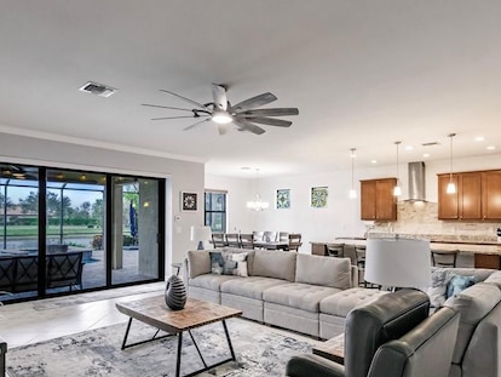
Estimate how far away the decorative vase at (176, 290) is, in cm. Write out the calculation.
Edge pixels: (175, 274), (175, 310)
True size ≈ 35.3 cm
Size in the image = 310 - 274 = 36 px
Focal length ≈ 340 px
Distance from the camera = focal length × true size / size in the image = 340 × 35.3 / 36 = 333.4 cm
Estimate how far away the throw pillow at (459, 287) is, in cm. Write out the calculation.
Edge pixels: (444, 295), (474, 276)
True size ≈ 29.4 cm
Size in the image = √((474 - 444)² + (295 - 276)²) = 36 px
Distance from the camera = focal length × true size / size in the image = 340 × 29.4 / 36 = 277.7 cm
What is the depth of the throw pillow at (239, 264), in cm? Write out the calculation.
Edge pixels: (240, 252), (240, 276)
True size ≈ 36.4 cm
Size in the image = 276 - 252 = 24 px
Distance from the camera = focal length × true size / size in the image = 340 × 36.4 / 24 = 515.7 cm
